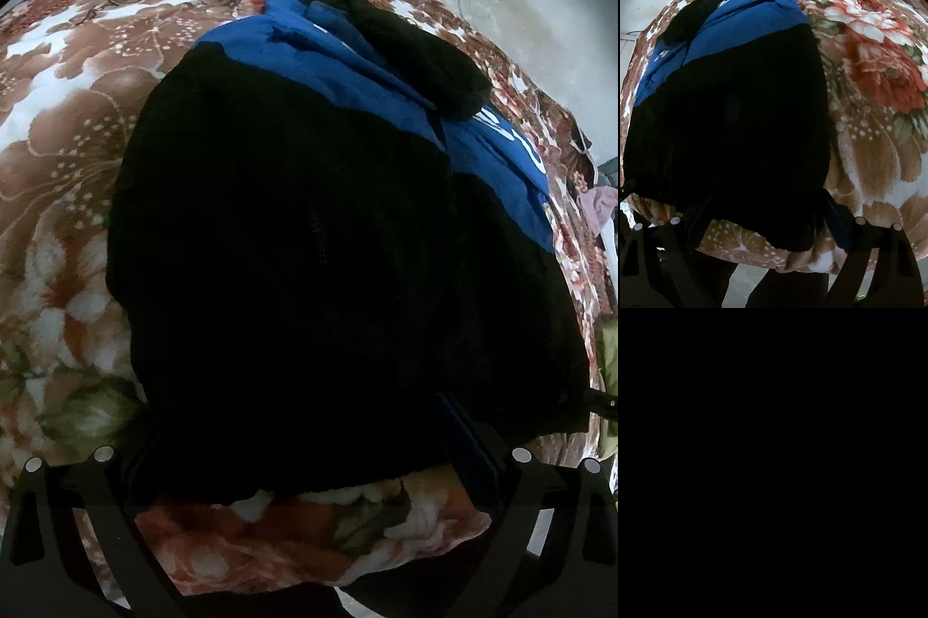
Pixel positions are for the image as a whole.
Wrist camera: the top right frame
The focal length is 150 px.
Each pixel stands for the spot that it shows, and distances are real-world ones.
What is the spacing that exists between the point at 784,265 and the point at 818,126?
0.545 feet

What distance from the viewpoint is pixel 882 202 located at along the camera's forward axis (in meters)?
0.12

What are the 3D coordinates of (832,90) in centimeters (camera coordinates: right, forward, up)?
(6.5, 14.1, 7.0)

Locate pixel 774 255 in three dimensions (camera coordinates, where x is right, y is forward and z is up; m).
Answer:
(0.001, 0.138, -0.116)

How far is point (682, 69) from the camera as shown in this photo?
21.6cm

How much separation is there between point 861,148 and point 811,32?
17.4 centimetres

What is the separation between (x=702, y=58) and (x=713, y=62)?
4.1cm

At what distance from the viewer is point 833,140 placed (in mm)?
138

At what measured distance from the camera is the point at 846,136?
0.13m

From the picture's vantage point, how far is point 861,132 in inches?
5.37

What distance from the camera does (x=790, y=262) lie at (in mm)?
138

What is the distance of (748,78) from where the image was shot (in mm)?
162

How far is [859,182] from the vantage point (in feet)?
0.43

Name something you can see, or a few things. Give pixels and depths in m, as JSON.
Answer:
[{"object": "floral blanket", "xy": [886, 142], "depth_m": 0.124}]

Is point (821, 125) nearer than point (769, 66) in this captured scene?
Yes

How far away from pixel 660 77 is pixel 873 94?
460 mm

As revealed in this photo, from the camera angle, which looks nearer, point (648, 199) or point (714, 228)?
point (714, 228)

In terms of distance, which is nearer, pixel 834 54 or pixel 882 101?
pixel 882 101
